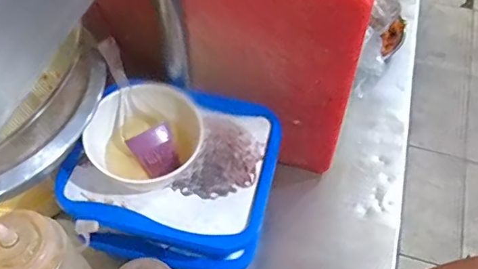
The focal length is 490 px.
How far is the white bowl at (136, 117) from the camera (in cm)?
48.8
